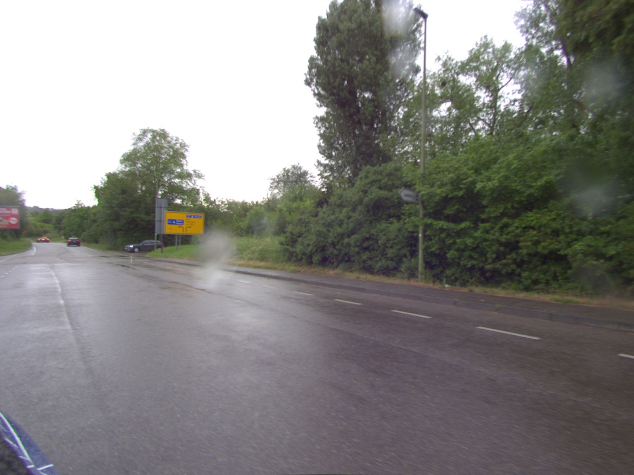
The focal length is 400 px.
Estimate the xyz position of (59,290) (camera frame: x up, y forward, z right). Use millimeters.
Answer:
(-1531, 11922, -7631)

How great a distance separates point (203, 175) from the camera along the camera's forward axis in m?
55.3

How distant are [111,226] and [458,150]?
5085 cm

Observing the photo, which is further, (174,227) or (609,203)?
(174,227)

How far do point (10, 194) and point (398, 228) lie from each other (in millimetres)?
75251

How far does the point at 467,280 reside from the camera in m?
11.2

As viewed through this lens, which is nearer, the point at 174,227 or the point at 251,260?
the point at 251,260

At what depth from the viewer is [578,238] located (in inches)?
358

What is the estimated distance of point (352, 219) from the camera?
16.0 m

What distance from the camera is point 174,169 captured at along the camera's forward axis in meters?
50.1

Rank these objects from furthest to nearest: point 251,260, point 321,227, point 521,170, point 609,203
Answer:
point 251,260, point 321,227, point 521,170, point 609,203

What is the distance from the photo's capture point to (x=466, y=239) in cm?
1052

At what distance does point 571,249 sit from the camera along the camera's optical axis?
357 inches

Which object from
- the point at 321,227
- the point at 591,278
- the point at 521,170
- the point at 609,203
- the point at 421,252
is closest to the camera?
the point at 591,278

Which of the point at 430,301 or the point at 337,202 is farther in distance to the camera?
the point at 337,202

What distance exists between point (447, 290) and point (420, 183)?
17.4ft

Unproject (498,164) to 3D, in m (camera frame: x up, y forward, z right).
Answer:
(2.13, 11.79, 5.49)

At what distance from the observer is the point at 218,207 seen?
148ft

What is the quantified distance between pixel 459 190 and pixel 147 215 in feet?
162

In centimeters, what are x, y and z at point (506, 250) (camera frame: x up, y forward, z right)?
(-32, 1008, 489)

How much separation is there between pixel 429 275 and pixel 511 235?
2925 mm

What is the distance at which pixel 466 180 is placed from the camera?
10580 millimetres

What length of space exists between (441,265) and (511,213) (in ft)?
8.50
